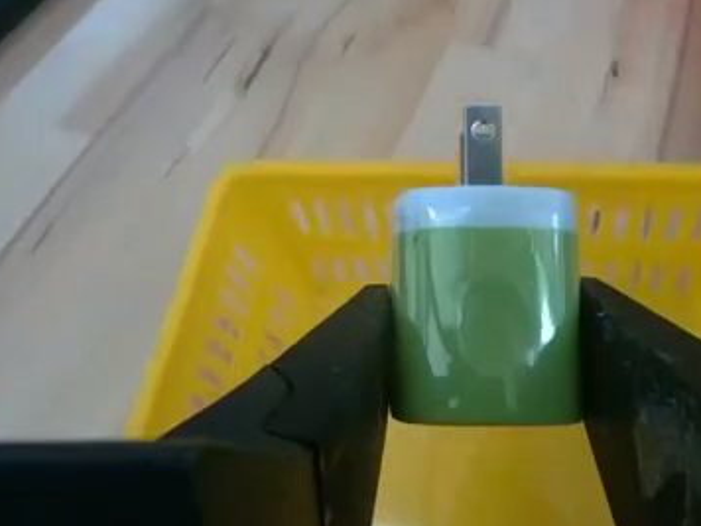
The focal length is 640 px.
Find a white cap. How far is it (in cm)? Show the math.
Position in the image: (483, 207)
Endpoints: (394, 209), (573, 207)
Size in pixels = sqrt((573 - 394)**2 + (209 - 207)**2) = 179 px
True size ~ 2.7 cm
Distance from the camera = focal length * true size / size in pixels = 640 * 2.7 / 179 = 9.7 cm
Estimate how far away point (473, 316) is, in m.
0.09
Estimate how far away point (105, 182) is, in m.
0.26
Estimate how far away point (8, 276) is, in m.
0.24
